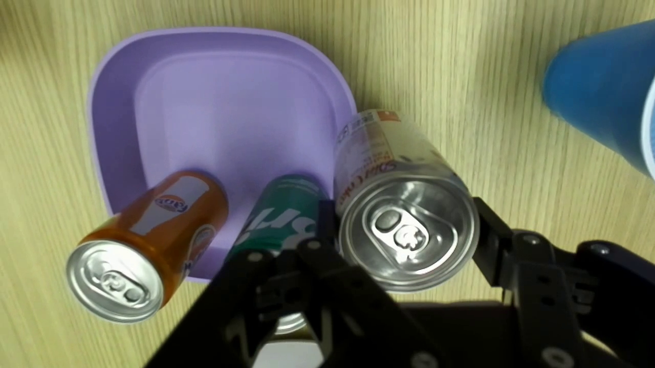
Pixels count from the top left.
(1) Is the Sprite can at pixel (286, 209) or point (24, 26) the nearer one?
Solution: The Sprite can at pixel (286, 209)
